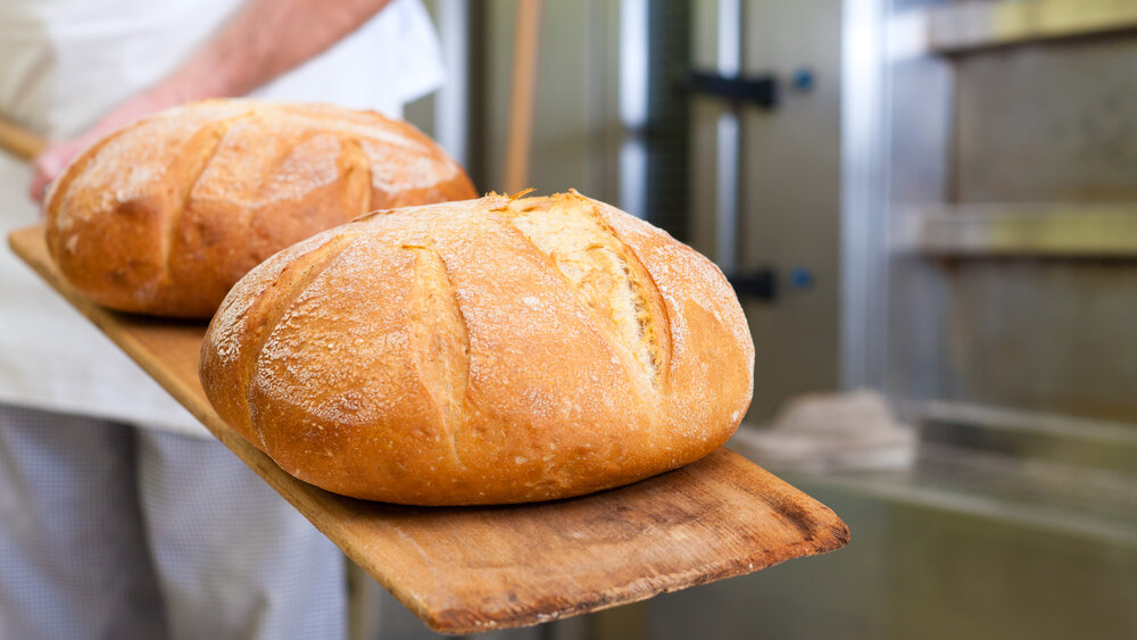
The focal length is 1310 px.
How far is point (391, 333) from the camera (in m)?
0.660
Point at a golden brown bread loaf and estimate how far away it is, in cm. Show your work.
Position in the image: (482, 351)
Edges: (205, 360), (750, 347)
Size in the image = sqrt((750 - 205)**2 + (360 - 347)**2) = 545 px
Real size ~ 28.0 cm
Depth = focal length * real size / size in the image = 1310 * 28.0 / 545 = 67.3 cm
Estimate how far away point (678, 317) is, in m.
0.690
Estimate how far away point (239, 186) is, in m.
0.824
